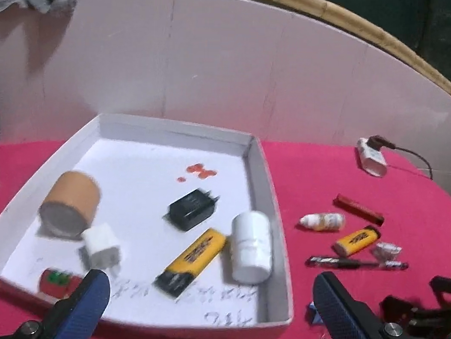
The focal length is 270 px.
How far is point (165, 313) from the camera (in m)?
0.187
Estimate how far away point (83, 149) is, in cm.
33.7
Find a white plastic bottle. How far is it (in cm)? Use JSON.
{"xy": [250, 248], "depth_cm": 21.3}
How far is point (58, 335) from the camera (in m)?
0.067
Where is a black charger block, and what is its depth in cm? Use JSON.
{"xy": [190, 207], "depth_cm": 25.9}
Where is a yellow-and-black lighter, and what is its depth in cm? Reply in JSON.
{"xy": [192, 263], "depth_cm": 21.4}
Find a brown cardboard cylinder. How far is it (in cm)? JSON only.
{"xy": [70, 205], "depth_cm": 19.9}
